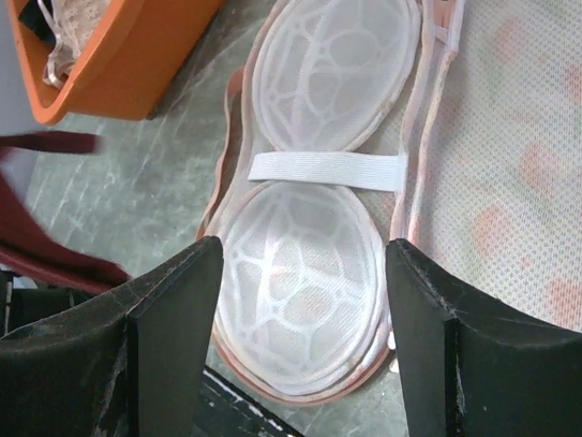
Prompt: If the camera were level and pointing due north, would the laundry bag at (519,125) be toward the east or west?
Response: east

Prompt: Suppose the laundry bag at (519,125) gets bumped leftward in the photo. Does that move it toward the centre?
Response: yes

